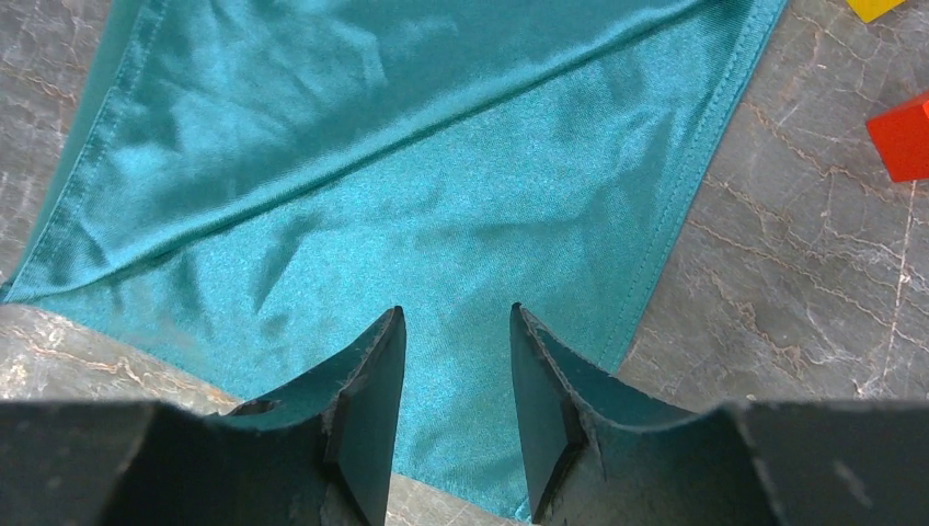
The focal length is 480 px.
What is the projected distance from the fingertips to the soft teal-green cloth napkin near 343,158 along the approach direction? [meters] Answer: 0.074
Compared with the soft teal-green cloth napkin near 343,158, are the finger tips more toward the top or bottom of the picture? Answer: Bottom
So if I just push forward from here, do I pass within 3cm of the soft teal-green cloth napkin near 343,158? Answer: No
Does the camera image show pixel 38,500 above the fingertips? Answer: No
